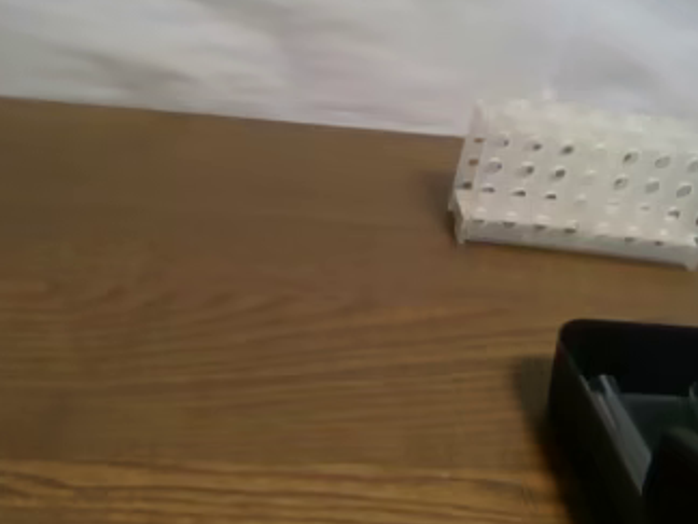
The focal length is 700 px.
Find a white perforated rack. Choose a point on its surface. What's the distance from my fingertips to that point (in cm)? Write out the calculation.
Where the fingertips would meet: at (302, 470), depth ≈ 9.7 cm
White perforated rack: at (584, 180), depth ≈ 47.5 cm
Ahead = object depth − fingertip depth = 47.5 − 9.7 = 37.8 cm
Right of the fingertips ≈ 19.3 cm
Down from the fingertips ≈ -5.8 cm
Total distance = √(ahead² + right² + down²) = √(37.8² + 19.3² + (-5.8)²) = 42.8 cm
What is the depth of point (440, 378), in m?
0.370
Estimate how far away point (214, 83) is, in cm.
62.5
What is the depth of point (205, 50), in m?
0.610
